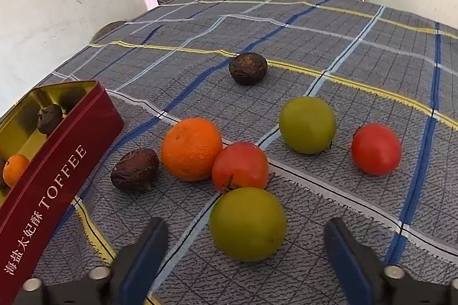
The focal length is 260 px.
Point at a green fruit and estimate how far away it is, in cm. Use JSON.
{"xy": [247, 223], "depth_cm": 10.8}
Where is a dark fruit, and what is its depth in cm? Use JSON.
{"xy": [135, 170], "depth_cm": 15.4}
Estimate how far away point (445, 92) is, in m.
0.18
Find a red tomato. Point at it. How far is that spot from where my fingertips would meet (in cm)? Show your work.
Where the fingertips would meet: at (248, 224), depth: about 12.9 cm
Red tomato: at (240, 167), depth: about 13.5 cm
Ahead = object depth - fingertip depth = 13.5 - 12.9 = 0.6 cm
Right of the fingertips: about -0.4 cm
Down from the fingertips: about -3.0 cm
Straight-line distance = sqrt(ahead^2 + right^2 + down^2) = sqrt(0.6^2 + (-0.4)^2 + (-3.0)^2) = 3.1 cm
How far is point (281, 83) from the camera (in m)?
0.22
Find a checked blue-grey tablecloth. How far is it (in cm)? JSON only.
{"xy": [433, 204], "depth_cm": 12.0}
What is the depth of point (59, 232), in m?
0.15
